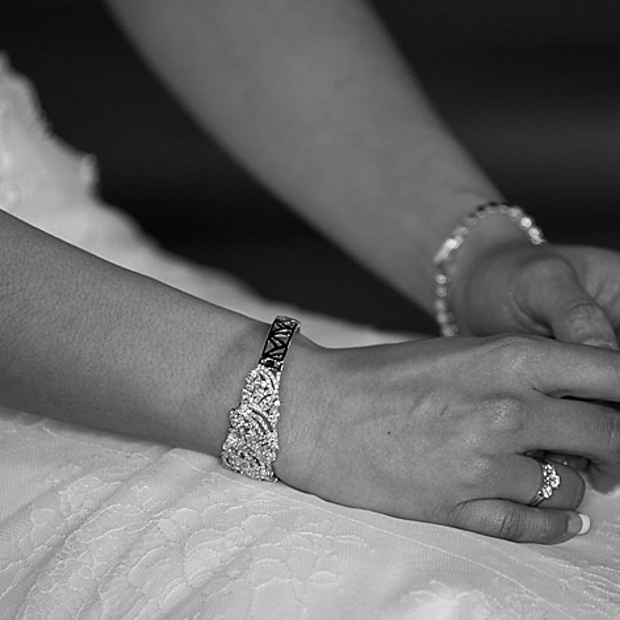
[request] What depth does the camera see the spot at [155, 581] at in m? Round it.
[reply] 0.65
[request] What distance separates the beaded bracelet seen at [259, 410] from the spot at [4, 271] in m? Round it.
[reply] 0.11
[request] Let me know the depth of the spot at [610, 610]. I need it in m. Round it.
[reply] 0.63
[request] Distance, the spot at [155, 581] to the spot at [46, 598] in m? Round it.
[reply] 0.04
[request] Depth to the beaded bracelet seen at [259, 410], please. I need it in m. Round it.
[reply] 0.69
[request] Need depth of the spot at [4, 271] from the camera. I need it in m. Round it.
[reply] 0.68
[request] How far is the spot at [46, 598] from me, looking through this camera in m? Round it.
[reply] 0.65
